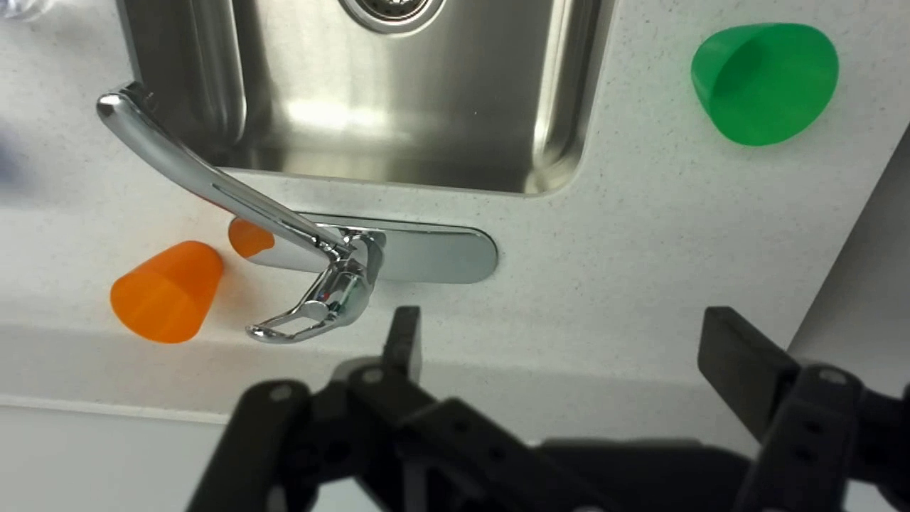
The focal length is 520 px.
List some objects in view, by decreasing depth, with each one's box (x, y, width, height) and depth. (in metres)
1. stainless steel sink: [120, 0, 492, 193], 0.570 m
2. orange plastic cup: [110, 241, 113, 102], 0.484 m
3. chrome faucet: [96, 82, 289, 261], 0.413 m
4. green plastic cup: [691, 23, 147, 123], 0.387 m

